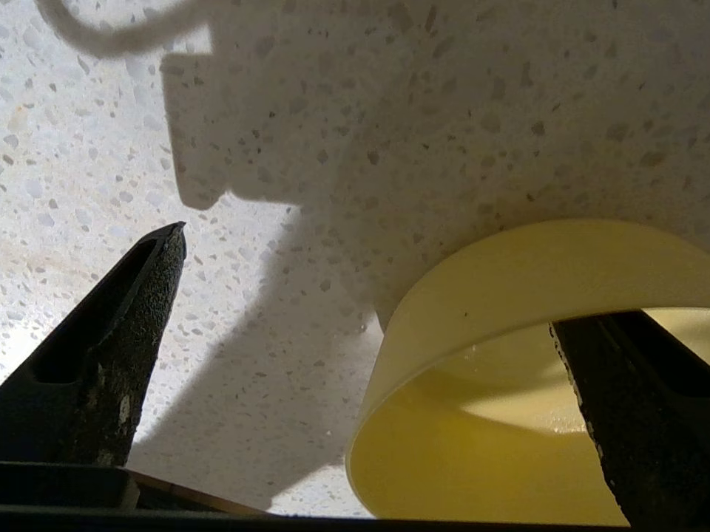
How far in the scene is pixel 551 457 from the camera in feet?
0.563

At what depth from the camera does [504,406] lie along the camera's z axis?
0.567ft

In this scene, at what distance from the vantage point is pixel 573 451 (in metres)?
0.173

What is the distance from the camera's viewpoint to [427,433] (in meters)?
0.158

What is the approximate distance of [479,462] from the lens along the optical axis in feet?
0.545

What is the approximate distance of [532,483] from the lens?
16.6 cm

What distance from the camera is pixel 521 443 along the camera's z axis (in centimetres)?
17.3
